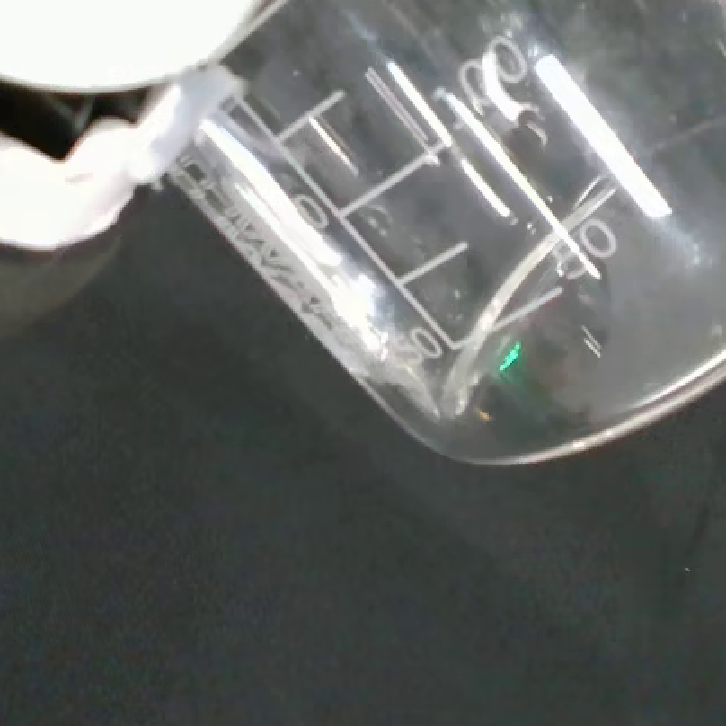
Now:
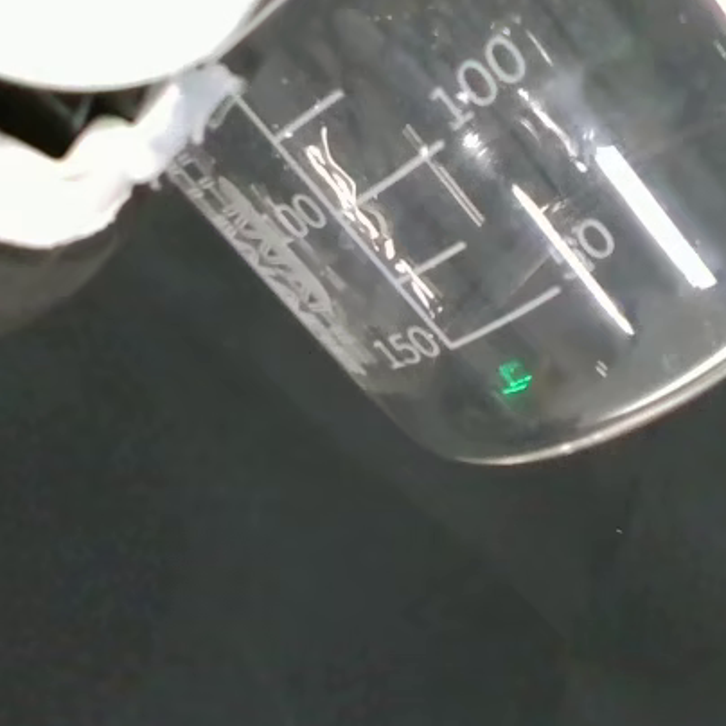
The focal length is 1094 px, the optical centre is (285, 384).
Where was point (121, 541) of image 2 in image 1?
[137, 563]
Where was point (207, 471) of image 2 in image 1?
[230, 491]
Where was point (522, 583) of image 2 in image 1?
[576, 621]
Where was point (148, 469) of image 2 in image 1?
[166, 487]
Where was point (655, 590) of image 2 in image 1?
[724, 633]
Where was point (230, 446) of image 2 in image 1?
[255, 465]
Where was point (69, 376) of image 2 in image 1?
[83, 387]
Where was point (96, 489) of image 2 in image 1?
[110, 507]
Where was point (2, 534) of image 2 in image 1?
[9, 551]
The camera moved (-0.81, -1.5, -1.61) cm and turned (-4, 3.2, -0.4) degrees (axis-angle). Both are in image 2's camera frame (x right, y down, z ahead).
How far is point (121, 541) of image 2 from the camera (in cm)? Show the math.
Match in image 1: (137, 563)
Lens distortion: small
With the camera's turn undone = (137, 563) rotated by (4, -3.2, 0.4) degrees = (75, 485)
Parallax in y = 485 - 541 = -56 px
Pixels from centre = 485 - 384 = 101 px
Depth = (focal length · move down - pixels from centre · move ahead) / parallax = (1094 · (-1.5) - 101 · (-1.61)) / (-56) = (-1641 - (-162.61)) / (-56) = -1478.39 / (-56) = 26.4 cm
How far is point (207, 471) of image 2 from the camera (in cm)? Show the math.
Match in image 1: (230, 491)
Lens distortion: small
With the camera's turn undone = (230, 491) rotated by (4, -3.2, 0.4) degrees = (168, 414)
Parallax in y = 414 - 471 = -57 px
Pixels from centre = 414 - 384 = 30 px
Depth = (focal length · move down - pixels from centre · move ahead) / parallax = (1094 · (-1.5) - 30 · (-1.61)) / (-57) = (-1641 - (-48.3)) / (-57) = -1592.7 / (-57) = 27.9 cm
